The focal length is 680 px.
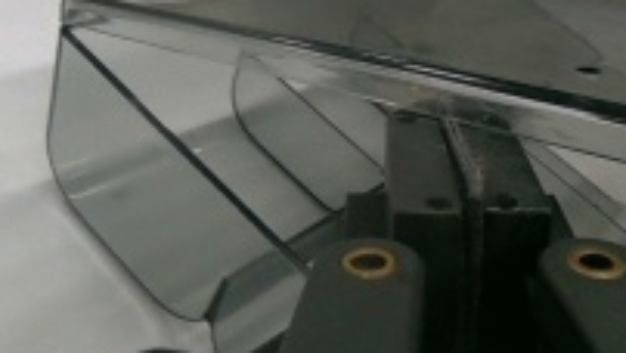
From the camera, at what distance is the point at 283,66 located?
11.6 centimetres

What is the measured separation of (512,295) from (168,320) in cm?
9.8

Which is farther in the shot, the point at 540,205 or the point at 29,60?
the point at 29,60

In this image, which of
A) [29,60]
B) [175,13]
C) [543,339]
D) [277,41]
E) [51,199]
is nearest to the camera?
[543,339]

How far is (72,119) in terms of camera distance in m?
0.155

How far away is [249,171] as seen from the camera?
20.1cm

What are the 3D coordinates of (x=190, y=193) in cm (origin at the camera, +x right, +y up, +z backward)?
(-2.4, -0.3, -13.5)

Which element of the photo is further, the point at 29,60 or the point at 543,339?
the point at 29,60

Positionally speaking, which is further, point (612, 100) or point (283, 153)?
point (283, 153)

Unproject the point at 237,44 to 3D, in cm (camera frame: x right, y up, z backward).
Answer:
(-1.3, 2.4, -12.2)

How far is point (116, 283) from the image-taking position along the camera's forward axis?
0.161m

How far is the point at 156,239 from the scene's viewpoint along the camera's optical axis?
0.493 feet

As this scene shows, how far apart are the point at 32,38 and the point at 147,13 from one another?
0.283 ft

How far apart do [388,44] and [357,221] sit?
0.150 ft

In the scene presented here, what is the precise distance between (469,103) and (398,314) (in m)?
0.043

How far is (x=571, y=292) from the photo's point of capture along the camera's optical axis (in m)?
0.068

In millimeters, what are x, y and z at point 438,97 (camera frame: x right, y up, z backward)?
(20, 12, -103)

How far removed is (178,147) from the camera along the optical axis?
0.134m

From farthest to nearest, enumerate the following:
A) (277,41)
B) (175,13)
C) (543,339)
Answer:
1. (175,13)
2. (277,41)
3. (543,339)

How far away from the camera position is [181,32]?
0.132 meters

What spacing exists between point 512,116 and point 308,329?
0.048m

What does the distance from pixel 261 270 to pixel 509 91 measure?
0.059 m

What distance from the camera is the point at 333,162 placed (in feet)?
0.714
